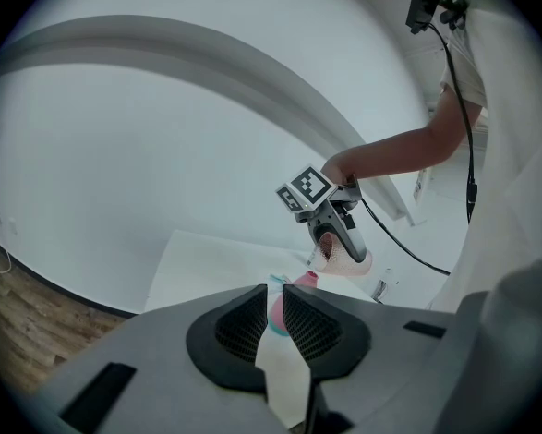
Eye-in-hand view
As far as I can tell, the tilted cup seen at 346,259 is 0.22 metres from the camera.
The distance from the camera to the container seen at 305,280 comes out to 0.27 metres.
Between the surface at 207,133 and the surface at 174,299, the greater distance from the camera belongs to the surface at 207,133.
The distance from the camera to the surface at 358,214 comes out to 1.04 metres.
